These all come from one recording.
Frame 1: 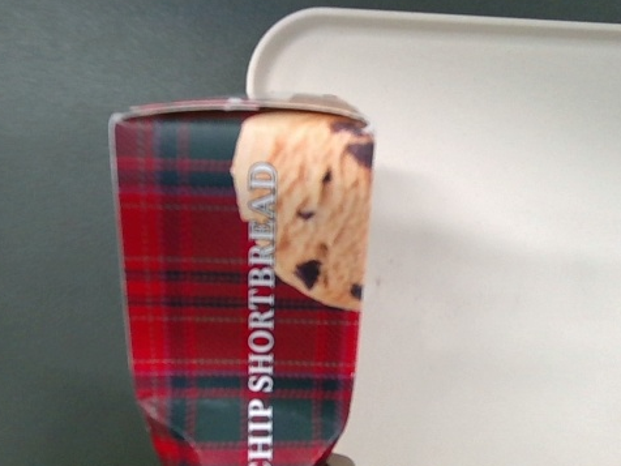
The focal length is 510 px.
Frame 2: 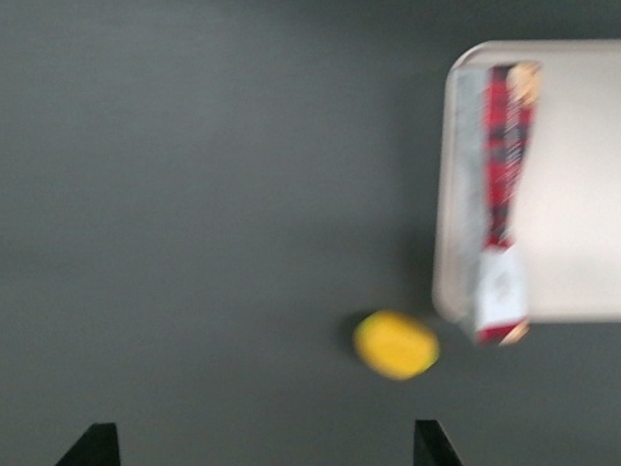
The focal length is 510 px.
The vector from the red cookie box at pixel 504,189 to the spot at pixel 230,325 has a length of 12 inches.
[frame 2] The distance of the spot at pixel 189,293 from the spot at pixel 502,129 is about 13 inches.
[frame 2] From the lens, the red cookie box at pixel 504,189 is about 19 inches away.
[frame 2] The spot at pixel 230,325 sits 20 inches from the camera.
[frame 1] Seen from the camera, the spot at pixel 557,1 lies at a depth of 11 inches.
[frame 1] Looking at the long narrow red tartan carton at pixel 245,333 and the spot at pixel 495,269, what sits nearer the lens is the long narrow red tartan carton at pixel 245,333.
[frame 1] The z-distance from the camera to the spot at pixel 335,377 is 3 inches.
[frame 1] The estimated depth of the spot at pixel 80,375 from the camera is 11 inches.
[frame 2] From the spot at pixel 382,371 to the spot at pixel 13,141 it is 17 inches.
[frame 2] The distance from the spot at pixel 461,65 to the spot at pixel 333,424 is 15 inches.
